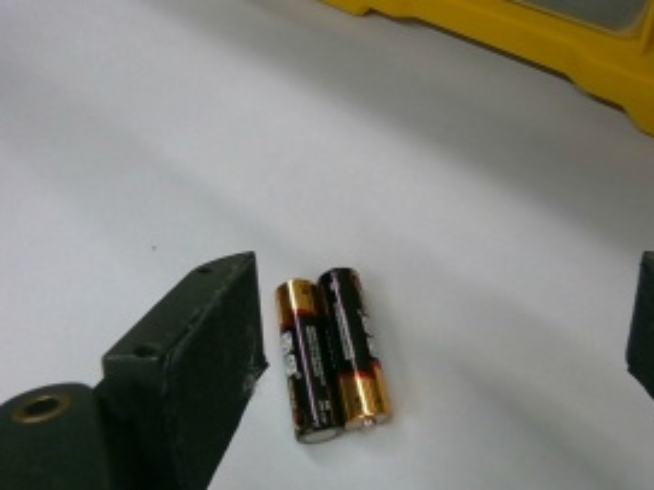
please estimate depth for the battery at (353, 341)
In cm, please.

roughly 15.6 cm

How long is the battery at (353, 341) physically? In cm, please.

roughly 4.9 cm

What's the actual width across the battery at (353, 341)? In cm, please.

roughly 1.4 cm

